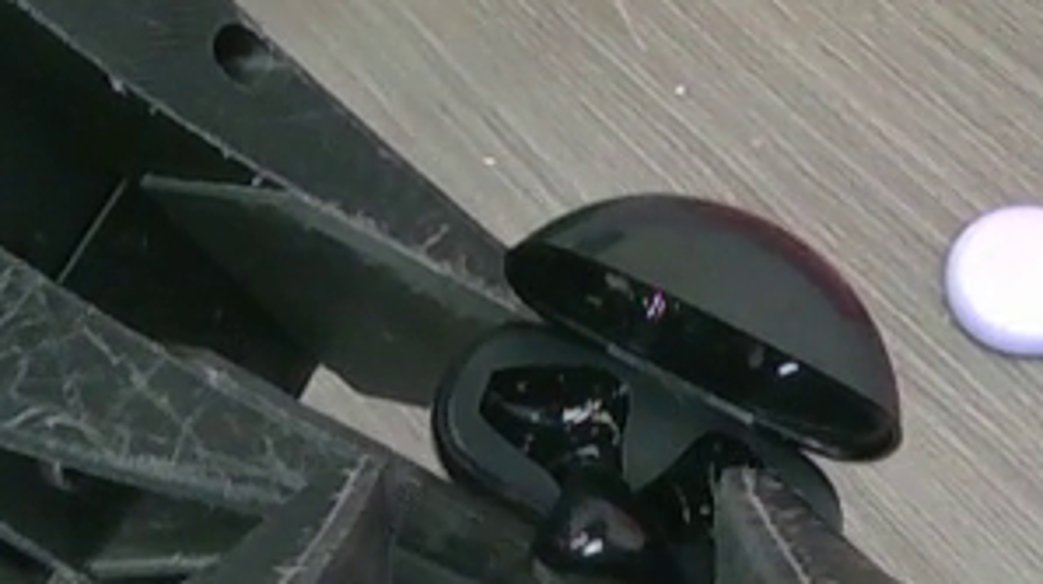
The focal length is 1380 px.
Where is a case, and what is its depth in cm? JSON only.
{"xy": [677, 337], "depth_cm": 14.7}
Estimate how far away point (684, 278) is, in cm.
14.2
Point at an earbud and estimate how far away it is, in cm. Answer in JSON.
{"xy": [596, 515], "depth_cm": 14.7}
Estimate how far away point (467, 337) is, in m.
0.172
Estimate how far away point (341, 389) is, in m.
0.458
